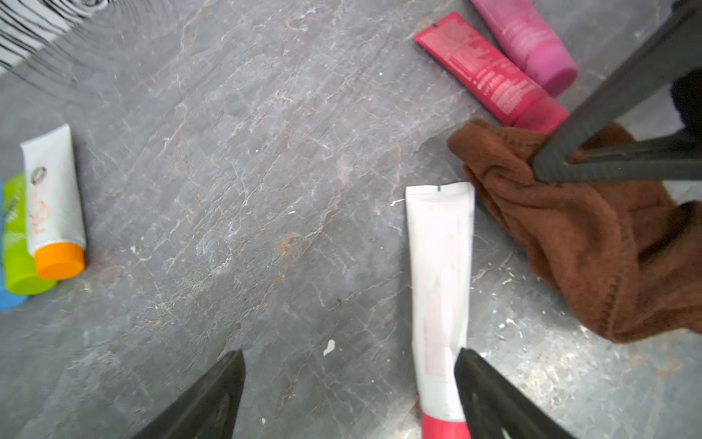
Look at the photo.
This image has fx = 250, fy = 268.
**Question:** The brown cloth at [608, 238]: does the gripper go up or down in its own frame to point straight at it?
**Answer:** up

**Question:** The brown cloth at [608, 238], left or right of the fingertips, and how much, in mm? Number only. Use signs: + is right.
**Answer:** 131

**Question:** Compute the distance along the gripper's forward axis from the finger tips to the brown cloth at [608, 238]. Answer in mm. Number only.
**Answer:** 44

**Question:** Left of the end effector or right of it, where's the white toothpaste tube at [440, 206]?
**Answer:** right

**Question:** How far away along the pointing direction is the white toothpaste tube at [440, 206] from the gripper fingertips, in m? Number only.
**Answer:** 0.11

